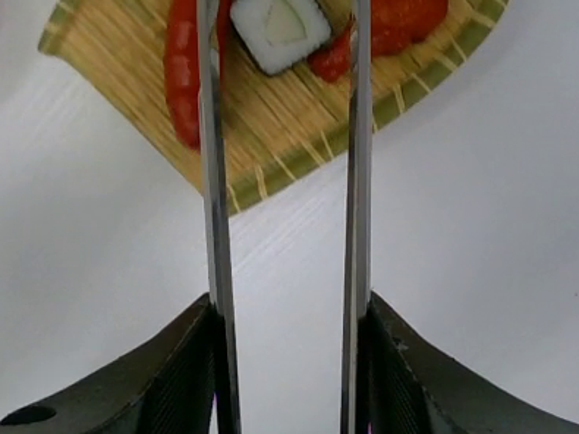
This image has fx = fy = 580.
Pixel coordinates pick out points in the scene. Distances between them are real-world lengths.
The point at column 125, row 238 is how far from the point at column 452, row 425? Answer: 11.8 inches
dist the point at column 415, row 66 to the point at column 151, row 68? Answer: ~5.3 inches
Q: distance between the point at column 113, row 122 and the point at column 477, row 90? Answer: It's about 8.1 inches.
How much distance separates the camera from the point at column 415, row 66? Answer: About 11.5 inches from the camera.
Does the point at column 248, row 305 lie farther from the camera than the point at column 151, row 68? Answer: yes
